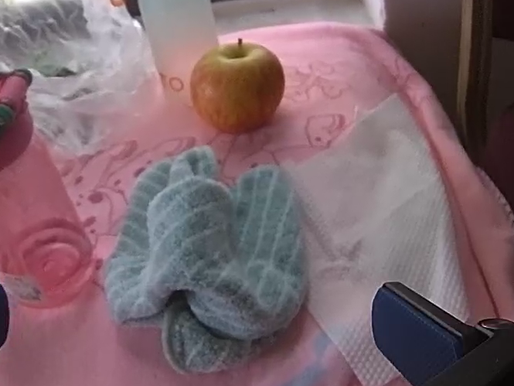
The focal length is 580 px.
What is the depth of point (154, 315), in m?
0.34
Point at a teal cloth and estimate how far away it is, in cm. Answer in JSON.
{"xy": [206, 260], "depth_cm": 32.2}
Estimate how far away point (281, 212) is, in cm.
38.9
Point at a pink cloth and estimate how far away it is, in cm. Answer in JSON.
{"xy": [99, 378], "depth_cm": 34.6}
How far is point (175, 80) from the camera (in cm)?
53.8
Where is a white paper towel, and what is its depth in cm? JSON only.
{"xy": [378, 221], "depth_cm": 38.2}
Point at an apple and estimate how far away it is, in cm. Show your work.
Location: (240, 78)
Edges: (191, 73), (281, 100)
Apparent span = sqrt((281 - 191)^2 + (100 - 73)^2) = 94 px
Actual span: about 7.9 cm
Distance = focal length * actual span / apparent span = 580 * 7.9 / 94 = 48.7 cm
